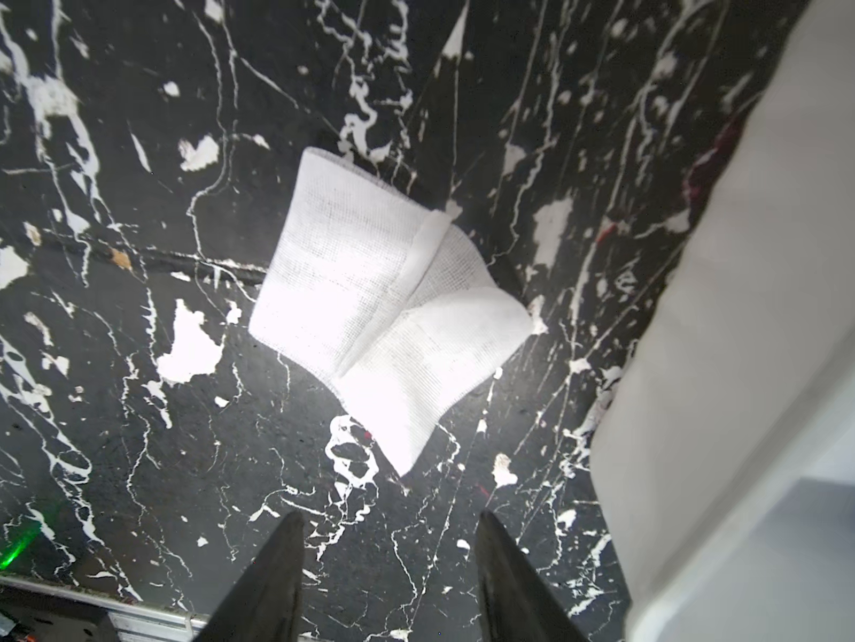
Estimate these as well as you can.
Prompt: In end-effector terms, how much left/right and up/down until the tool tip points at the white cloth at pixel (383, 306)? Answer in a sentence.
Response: In the wrist camera view, aligning the jaws with the white cloth at pixel (383, 306) takes a move of 0.4 cm left and 3.6 cm up.

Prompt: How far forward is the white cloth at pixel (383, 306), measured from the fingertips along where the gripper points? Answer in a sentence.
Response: Depth-wise, along the approach, the white cloth at pixel (383, 306) lies in front of the fingers by 5.6 cm.

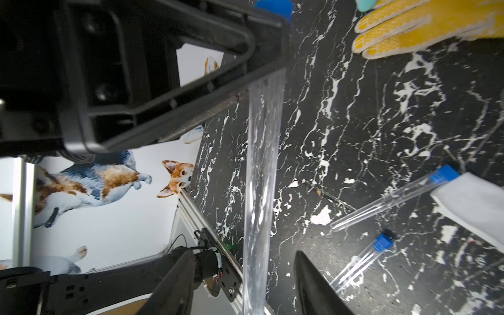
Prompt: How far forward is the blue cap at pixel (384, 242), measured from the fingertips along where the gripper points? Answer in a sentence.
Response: Depth-wise, along the approach, the blue cap at pixel (384, 242) lies in front of the fingers by 10.2 cm.

